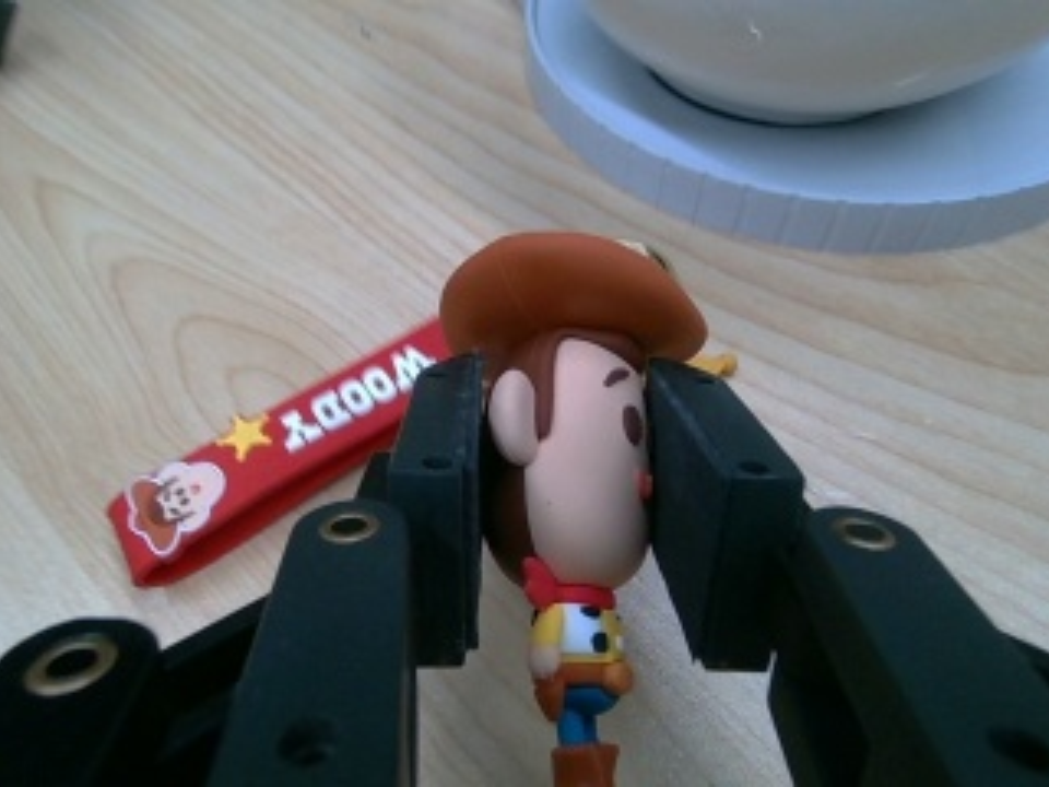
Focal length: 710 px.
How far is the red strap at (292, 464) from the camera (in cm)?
13.9
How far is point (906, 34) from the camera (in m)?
0.127
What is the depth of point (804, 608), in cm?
7.1
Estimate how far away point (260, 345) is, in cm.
16.1
